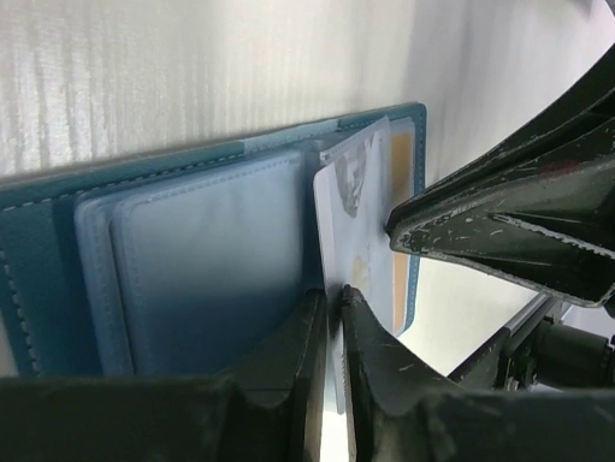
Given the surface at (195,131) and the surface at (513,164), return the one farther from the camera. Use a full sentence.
Of the surface at (195,131) and the surface at (513,164), the camera is farther from the surface at (513,164).

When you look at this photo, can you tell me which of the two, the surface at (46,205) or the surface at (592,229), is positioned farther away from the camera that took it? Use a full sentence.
Comparing the surface at (46,205) with the surface at (592,229), the object at greater depth is the surface at (592,229).

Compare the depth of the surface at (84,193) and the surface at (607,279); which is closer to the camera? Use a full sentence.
Between the surface at (84,193) and the surface at (607,279), the one more in the foreground is the surface at (84,193).

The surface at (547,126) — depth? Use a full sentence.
Along the camera's viewing axis, the surface at (547,126) is 0.15 m out.

